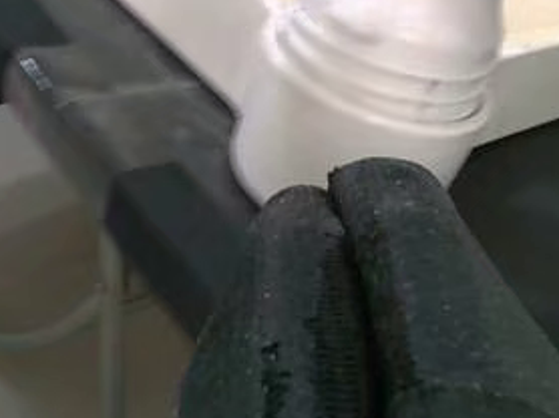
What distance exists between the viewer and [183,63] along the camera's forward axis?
0.869 feet

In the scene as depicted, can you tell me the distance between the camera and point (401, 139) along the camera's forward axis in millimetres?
174

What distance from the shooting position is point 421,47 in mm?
166

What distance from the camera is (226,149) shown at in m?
0.236

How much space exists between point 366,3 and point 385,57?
0.039 feet

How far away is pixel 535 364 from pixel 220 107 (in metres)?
0.198

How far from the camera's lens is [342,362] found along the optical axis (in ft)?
0.216

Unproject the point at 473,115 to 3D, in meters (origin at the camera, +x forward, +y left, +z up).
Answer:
(0.171, -0.041, 0.020)

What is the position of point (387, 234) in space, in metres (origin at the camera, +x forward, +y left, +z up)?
(0.075, -0.010, -0.002)

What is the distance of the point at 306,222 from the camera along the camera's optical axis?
81 mm

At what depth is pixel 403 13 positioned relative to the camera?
162 millimetres

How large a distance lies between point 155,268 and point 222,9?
0.268 feet

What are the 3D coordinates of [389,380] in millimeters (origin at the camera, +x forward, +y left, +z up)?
(64, -8, -13)

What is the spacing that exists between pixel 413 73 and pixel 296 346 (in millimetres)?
113

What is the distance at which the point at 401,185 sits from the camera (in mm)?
84

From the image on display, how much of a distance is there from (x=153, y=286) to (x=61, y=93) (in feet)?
0.215

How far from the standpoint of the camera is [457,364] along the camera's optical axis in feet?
0.204
